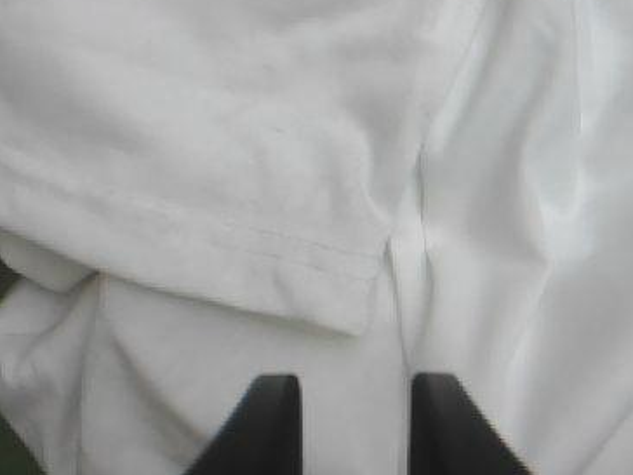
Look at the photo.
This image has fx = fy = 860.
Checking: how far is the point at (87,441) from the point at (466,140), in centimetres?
13.3 cm

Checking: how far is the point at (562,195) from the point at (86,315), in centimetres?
13.9 cm

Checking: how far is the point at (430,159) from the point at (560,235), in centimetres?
4.2 cm

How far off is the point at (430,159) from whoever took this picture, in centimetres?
23.5 cm

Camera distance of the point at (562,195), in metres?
0.233 m

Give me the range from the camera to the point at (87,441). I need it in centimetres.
24.2 cm

